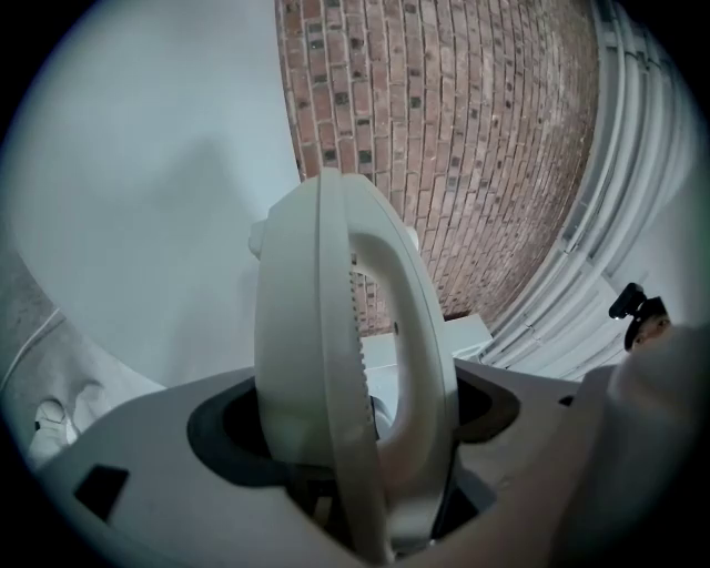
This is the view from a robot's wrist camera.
- Along the viewing direction, how far away is the spot at (332, 366) in centimetres?
- 5.4 centimeters
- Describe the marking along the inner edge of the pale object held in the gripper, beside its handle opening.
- A row of small dark notches or ridges runs along that edge.
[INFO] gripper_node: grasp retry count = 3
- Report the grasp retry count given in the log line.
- 3 retries
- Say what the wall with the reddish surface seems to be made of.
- It seems to be made of brick.
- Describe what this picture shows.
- A fisheye view shows a gripper holding a pale, off-white object with a handle-like loop, with a brick wall, a plain pale surface, white pipes and part of a person's head in a dark cap in the background.
- Give me the depth of the surface at (295, 152). Give it in centimetres.
- 43.7 centimeters
